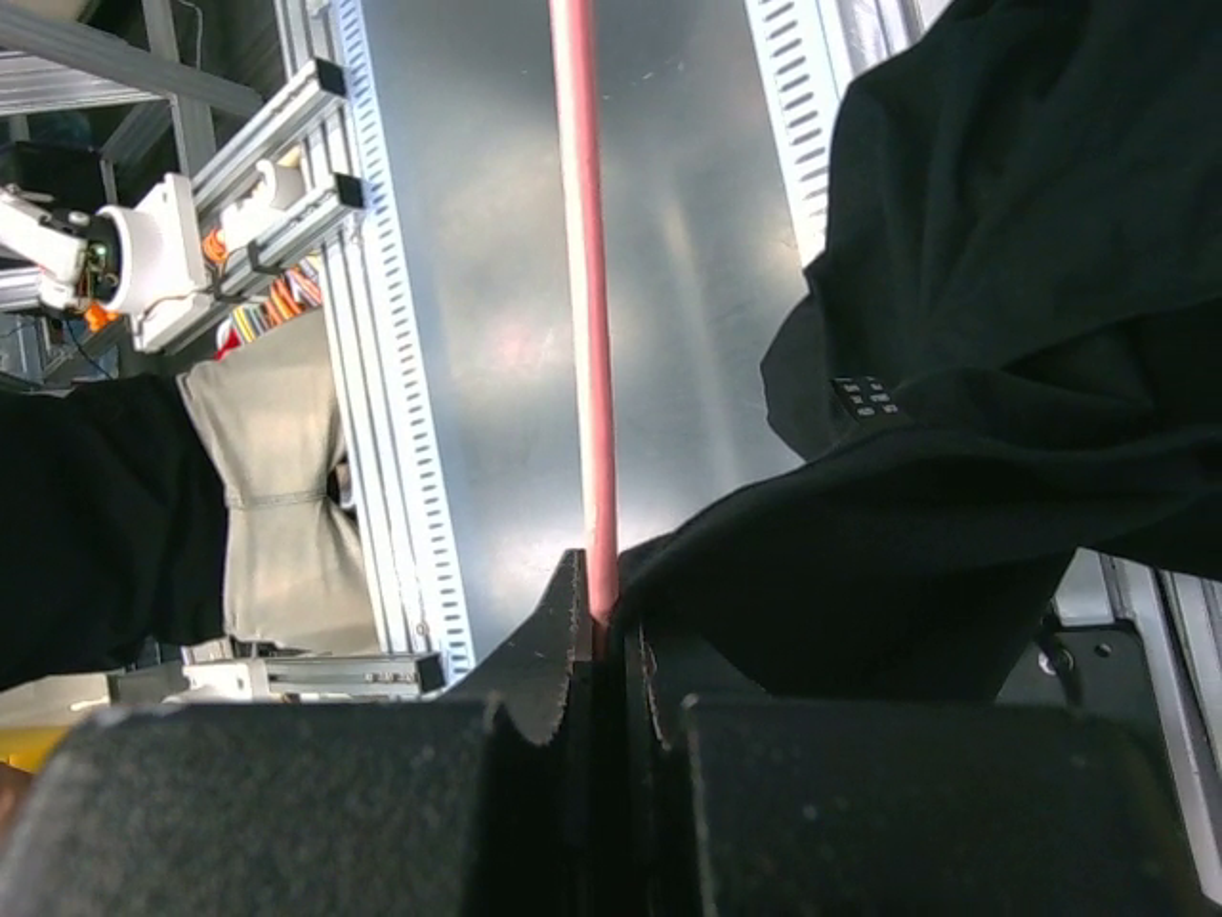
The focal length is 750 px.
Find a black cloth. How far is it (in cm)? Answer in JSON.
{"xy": [111, 533], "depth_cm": 87.6}
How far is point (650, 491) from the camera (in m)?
0.497
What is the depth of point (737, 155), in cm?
44.5
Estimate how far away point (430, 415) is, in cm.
62.6
